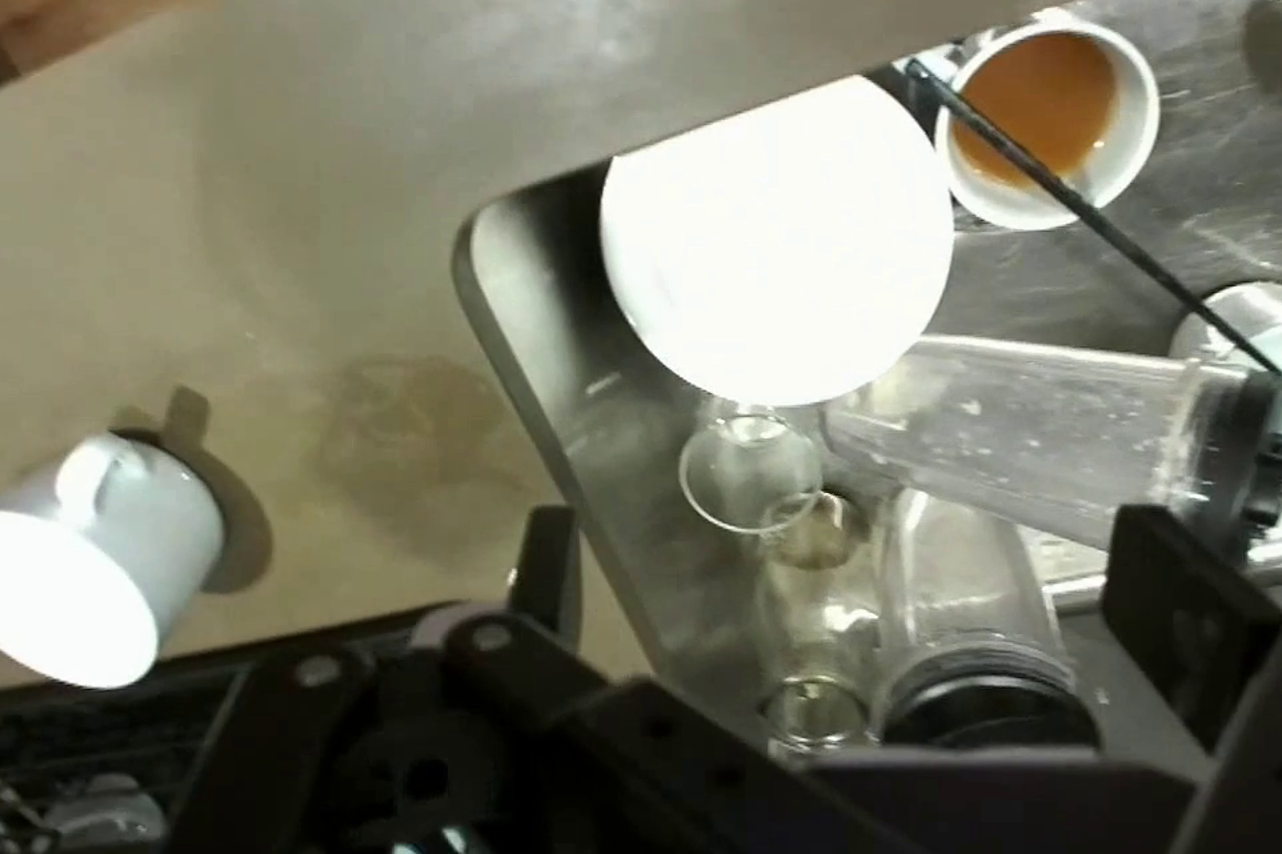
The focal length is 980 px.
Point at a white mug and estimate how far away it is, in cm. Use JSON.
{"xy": [165, 514], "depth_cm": 41.1}
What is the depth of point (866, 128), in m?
0.426
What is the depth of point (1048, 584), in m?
0.618
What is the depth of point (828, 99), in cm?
42.2
